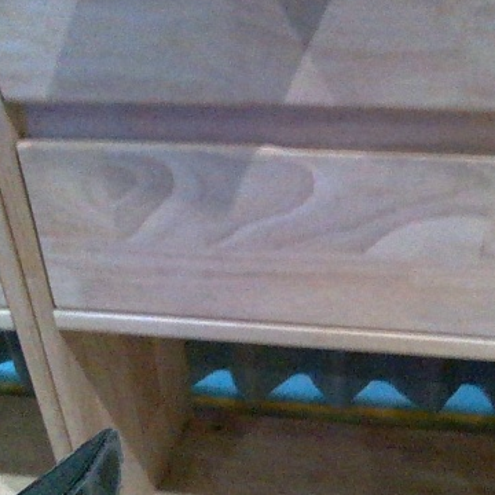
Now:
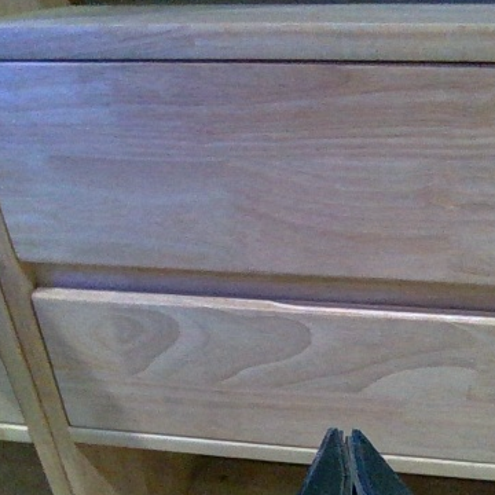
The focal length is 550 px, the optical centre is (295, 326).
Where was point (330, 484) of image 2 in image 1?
on the gripper
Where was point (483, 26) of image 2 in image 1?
out of view
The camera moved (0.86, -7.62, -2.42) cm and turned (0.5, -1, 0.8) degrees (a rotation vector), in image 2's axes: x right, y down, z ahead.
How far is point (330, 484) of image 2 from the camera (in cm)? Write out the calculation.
In image 1: it moves with the camera, so can't triangulate
Depth ≈ 8.1 cm
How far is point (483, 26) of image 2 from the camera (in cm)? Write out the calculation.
In image 1: out of view, so can't triangulate
Depth ≈ 26.7 cm
